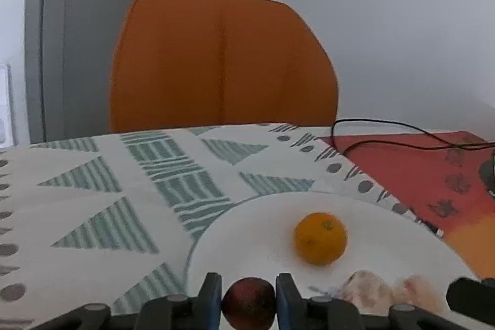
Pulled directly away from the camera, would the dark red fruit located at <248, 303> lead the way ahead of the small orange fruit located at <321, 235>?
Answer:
no
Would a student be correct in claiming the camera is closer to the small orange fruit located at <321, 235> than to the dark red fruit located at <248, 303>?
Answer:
no
